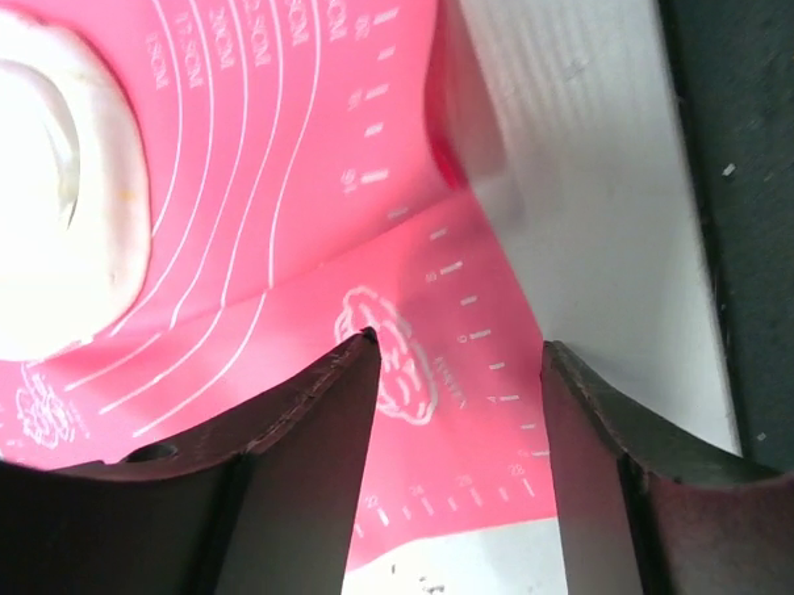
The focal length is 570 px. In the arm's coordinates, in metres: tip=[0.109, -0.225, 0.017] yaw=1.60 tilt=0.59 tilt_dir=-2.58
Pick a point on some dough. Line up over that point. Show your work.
Dough: pixel (36, 206)
Spot straight below the gripper: (467, 338)
Gap right in the picture ≈ -0.111 m
Gap up in the picture ≈ 0.035 m
Picture right, in the arm's axes = (cos(yaw), sin(yaw)) = (cos(1.60), sin(1.60)) = (-0.029, 1.000)
Picture up, in the arm's axes = (-sin(yaw), cos(yaw)) = (-1.000, -0.029)
Move = gap right × picture right + gap up × picture up = -0.111 × (-0.029, 1.000) + 0.035 × (-1.000, -0.029) = (-0.032, -0.112) m
New position = tip + move = (0.109, -0.225) + (-0.032, -0.112) = (0.077, -0.337) m
Length of the move = √((-0.032)² + (-0.112)²) = 0.116 m
Lined up before the move (within 0.02 m)? 0.116 ≥ 0.02, so no
